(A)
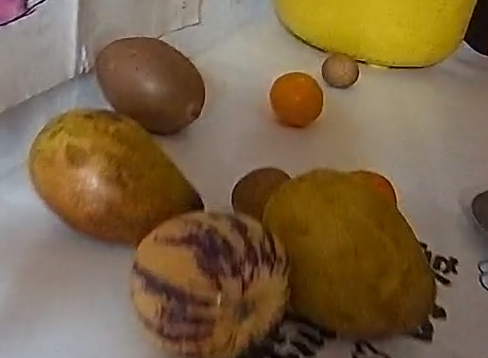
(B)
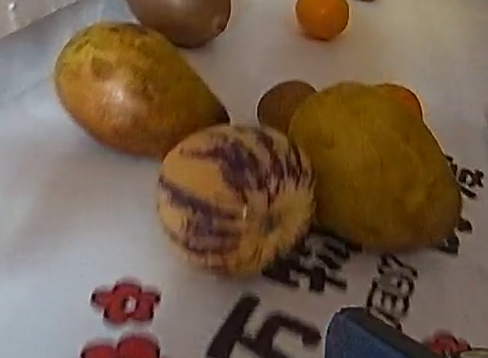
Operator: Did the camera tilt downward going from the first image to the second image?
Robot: yes
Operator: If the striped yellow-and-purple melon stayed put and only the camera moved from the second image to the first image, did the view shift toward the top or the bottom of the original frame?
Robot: the top
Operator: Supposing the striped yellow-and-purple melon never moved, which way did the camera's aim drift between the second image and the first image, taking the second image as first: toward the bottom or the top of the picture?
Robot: the top
